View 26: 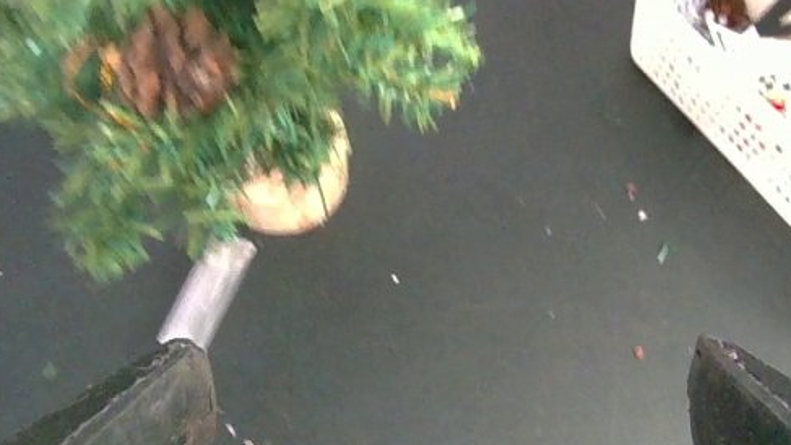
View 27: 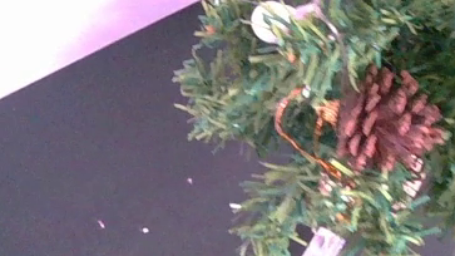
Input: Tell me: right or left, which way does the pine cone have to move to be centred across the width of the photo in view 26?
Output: right
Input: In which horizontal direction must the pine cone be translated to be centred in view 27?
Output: left
